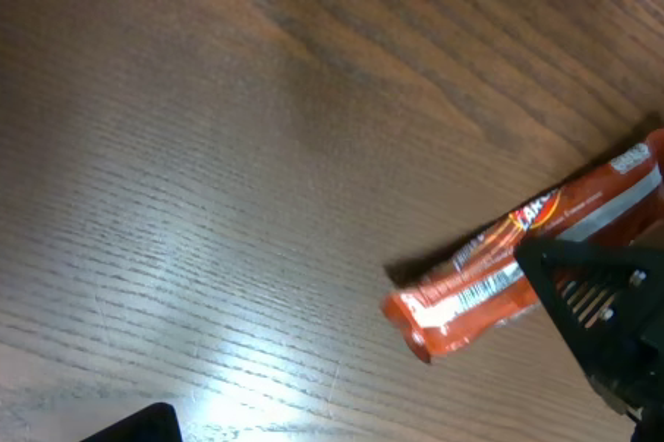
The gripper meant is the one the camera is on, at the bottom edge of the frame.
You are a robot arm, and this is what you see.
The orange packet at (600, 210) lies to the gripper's right.
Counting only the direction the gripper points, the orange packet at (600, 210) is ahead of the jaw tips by 16.5 centimetres.
